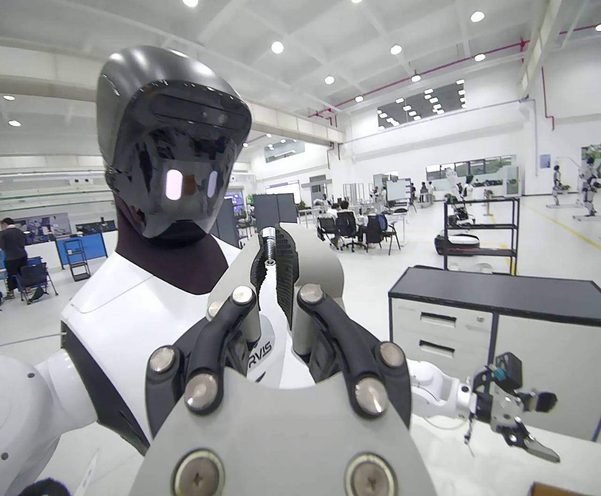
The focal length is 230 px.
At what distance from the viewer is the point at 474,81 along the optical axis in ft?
18.550

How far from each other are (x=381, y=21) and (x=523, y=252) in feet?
15.658

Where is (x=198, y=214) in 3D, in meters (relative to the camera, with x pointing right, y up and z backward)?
(-0.129, 0.034, -0.315)

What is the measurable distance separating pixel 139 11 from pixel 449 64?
22.268ft

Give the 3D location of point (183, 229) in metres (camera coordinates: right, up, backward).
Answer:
(-0.152, 0.013, -0.320)

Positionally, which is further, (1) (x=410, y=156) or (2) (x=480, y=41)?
(1) (x=410, y=156)

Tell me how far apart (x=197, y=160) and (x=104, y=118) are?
10.0 cm

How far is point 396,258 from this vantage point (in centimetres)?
410.0

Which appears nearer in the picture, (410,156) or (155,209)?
(155,209)

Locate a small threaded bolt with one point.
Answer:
(267, 244)

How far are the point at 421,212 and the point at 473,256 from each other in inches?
126.88

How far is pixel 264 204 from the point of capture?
431.4 centimetres

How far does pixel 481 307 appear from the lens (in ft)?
2.472

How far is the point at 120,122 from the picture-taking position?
211 mm

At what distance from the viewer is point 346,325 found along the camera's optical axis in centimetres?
7.6

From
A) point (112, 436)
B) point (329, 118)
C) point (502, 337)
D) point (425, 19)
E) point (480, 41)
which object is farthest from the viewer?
point (329, 118)

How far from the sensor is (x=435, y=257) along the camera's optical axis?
3686 mm

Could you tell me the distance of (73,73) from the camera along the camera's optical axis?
340.6 centimetres
